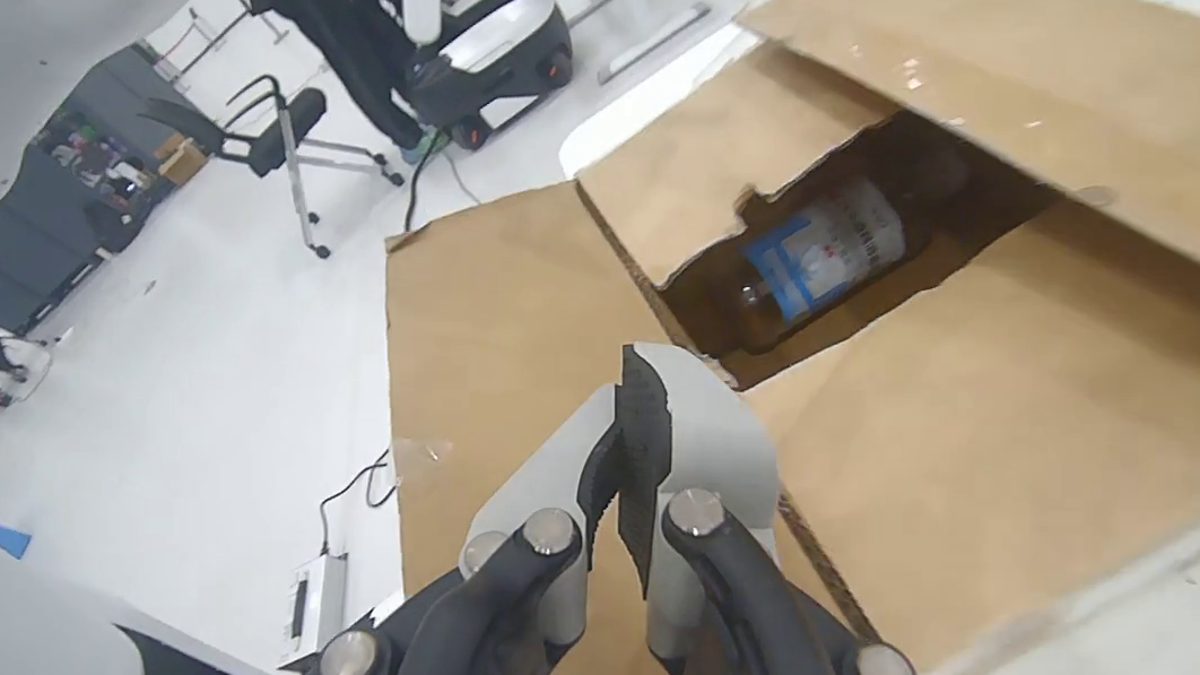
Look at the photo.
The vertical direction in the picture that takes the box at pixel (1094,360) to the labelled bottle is up.
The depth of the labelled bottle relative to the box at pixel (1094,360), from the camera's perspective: farther.
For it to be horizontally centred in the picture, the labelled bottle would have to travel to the left.
